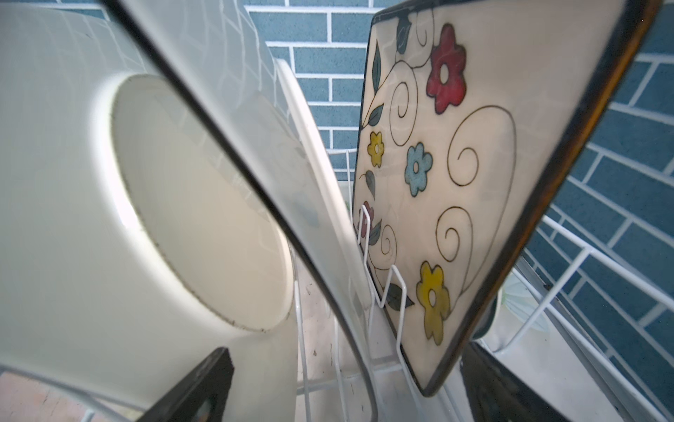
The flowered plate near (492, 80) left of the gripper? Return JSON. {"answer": false}
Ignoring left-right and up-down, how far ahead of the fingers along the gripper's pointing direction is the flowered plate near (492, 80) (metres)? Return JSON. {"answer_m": 0.05}
